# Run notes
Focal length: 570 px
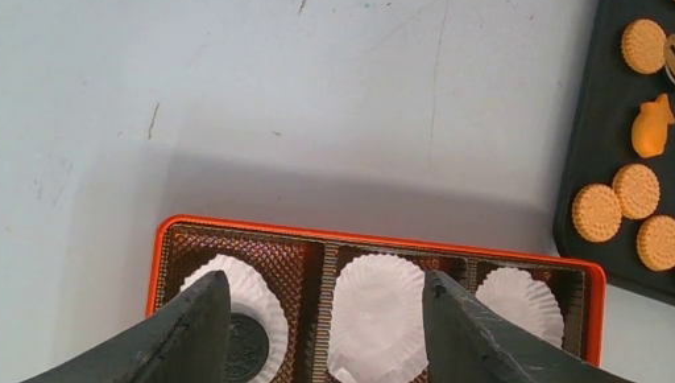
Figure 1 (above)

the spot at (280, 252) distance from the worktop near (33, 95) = 185mm
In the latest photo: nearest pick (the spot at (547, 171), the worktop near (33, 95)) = the worktop near (33, 95)
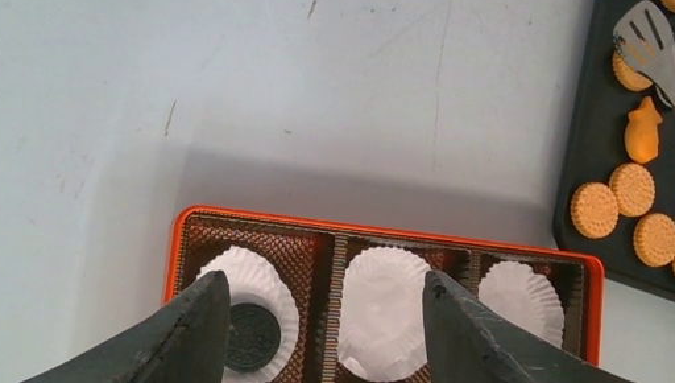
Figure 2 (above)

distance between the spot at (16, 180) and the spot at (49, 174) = 19mm
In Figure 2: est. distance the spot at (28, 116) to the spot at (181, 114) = 96mm
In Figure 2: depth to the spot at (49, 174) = 363mm
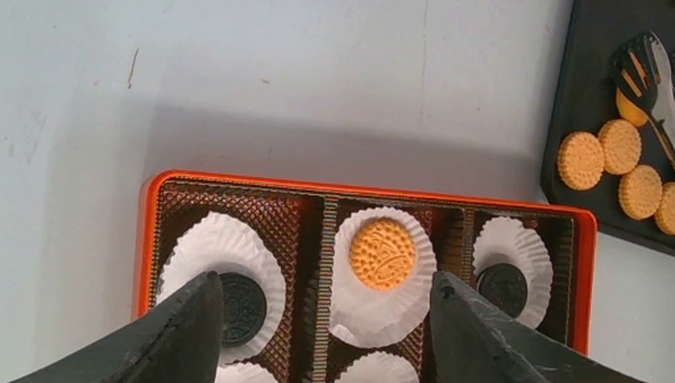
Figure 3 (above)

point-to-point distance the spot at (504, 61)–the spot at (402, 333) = 232mm
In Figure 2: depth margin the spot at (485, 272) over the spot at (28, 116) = 74mm
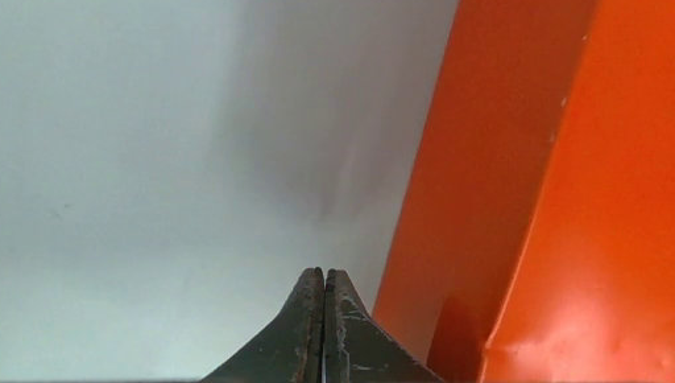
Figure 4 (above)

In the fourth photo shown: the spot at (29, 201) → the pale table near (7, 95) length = 27mm
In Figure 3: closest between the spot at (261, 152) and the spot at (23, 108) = the spot at (23, 108)
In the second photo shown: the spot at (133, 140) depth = 383mm
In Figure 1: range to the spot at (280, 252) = 385mm
